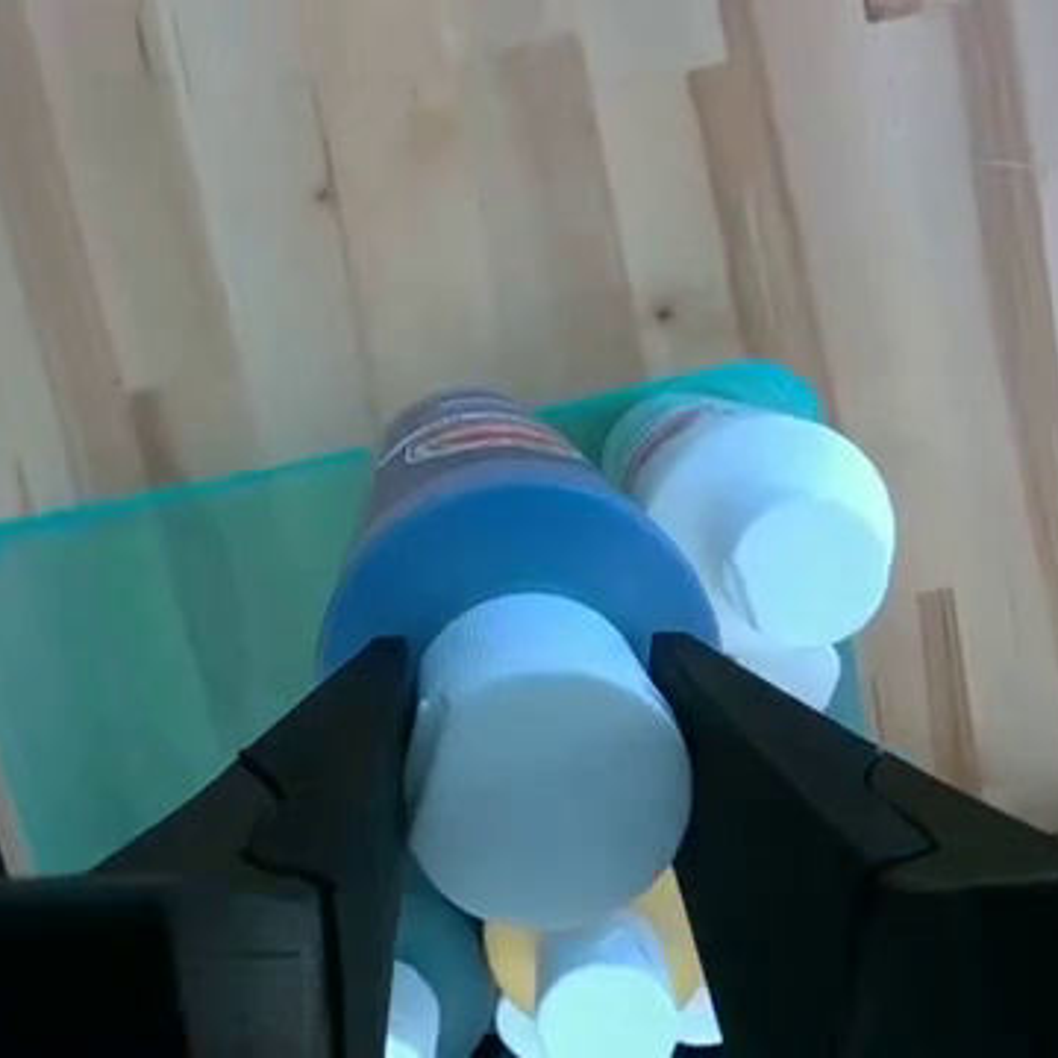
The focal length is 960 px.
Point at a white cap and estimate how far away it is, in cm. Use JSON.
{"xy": [553, 792], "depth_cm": 8.9}
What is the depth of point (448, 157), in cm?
31.4
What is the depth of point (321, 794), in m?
0.069
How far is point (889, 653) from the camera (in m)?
0.327
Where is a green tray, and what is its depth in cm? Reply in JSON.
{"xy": [142, 601], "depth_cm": 34.5}
